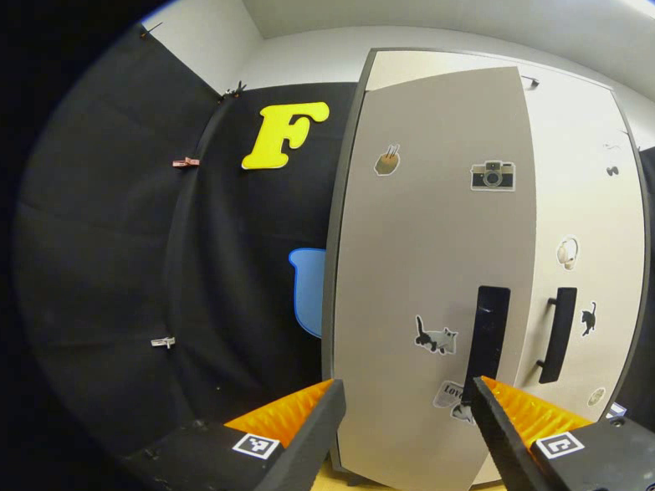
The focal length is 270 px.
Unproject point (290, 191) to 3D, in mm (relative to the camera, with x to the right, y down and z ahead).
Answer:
(-132, -203, 895)

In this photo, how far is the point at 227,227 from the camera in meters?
0.921

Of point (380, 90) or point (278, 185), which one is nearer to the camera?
point (380, 90)

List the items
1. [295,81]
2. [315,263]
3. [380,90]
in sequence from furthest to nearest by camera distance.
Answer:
[295,81] > [315,263] > [380,90]

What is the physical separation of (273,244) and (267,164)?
32.9 cm

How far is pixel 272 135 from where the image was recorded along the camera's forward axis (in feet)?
3.086

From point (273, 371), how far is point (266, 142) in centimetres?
93.5

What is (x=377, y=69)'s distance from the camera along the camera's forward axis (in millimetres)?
407

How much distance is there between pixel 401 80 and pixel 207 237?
0.828 m

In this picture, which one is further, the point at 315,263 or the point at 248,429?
the point at 315,263

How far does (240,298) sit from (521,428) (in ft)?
3.020

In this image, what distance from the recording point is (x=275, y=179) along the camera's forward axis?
2.993 feet

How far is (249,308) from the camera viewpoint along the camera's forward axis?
88.3 cm

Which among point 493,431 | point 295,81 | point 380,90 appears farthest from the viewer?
point 295,81

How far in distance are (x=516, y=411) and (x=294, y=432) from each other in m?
0.098

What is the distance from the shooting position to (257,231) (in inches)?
35.61

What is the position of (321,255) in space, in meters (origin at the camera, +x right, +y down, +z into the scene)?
(-0.020, 0.036, 0.852)

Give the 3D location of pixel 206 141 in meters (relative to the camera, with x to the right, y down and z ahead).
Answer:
(-0.550, -0.484, 0.981)

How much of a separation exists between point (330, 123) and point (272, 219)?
44.4 cm

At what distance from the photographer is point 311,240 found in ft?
2.831

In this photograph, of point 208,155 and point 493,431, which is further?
point 208,155

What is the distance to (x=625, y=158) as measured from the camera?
184mm

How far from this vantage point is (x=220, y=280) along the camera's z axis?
2.961 feet
